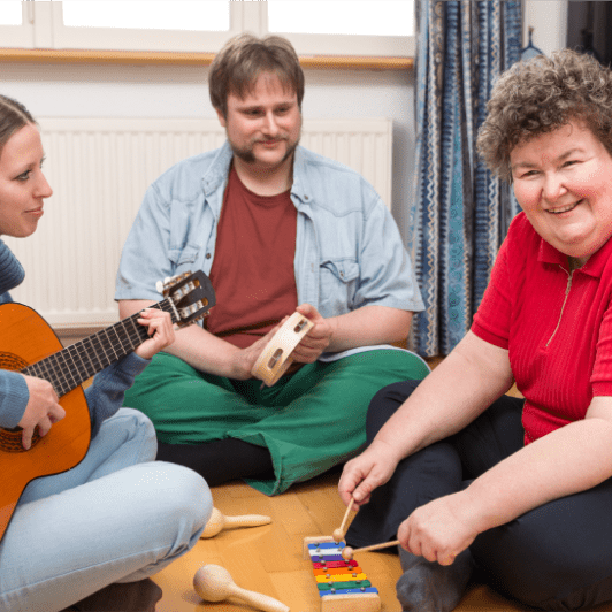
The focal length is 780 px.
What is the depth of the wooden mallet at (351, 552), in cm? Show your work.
Opposite edges: (341, 552), (398, 545)
True span ≈ 9.0 cm
Span in the image = √((398 − 341)² + (552 − 545)²) = 57 px
Depth = focal length × true span / span in the image = 780 × 9.0 / 57 = 123.2 cm
